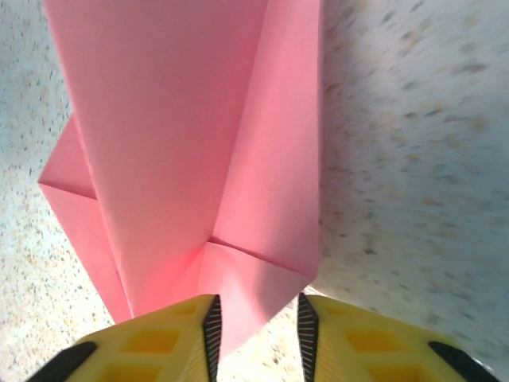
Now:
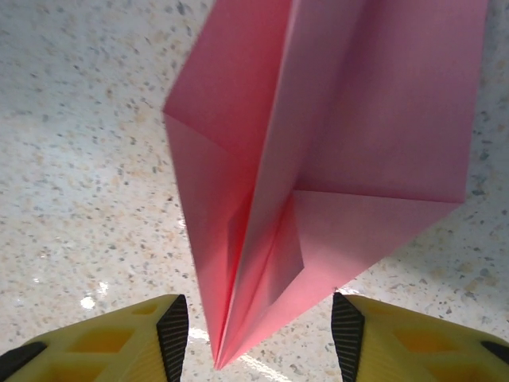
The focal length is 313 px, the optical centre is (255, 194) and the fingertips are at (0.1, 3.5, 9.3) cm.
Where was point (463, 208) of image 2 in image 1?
[355, 267]
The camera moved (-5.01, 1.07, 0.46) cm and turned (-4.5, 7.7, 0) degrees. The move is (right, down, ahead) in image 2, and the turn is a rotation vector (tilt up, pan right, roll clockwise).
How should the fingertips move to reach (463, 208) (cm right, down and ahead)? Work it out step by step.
In image 1: (355, 267)
Lens distortion: small
Without the rotation = (355, 267) rotated by (4.5, -7.7, 0) degrees = (309, 240)
Shift in x = 309 - 463 = -154 px
Pixels from centre = 309 - 255 = 54 px
Depth = (focal length * move right - pixels from centre * move ahead) / shift = (313 * (-5.01) - 54 * 0.46) / (-154) = (-1568.13 - 24.84) / (-154) = -1592.97 / (-154) = 10.3 cm
Right of the camera = (x - centre x) * depth / focal length = (463 - 255) * 10.3 / 313 = 6.8 cm
Down from the camera = (y - centre y) * depth / focal length = (208 - 194) * 10.3 / 313 = 0.5 cm
Offset = (right, down, depth) - fingertips = (6.8, 0.5, 10.3) - (0.1, 3.5, 9.3) = (6.7, -3.0, 1.0) cm
Would the fingertips close on that exact spot? no
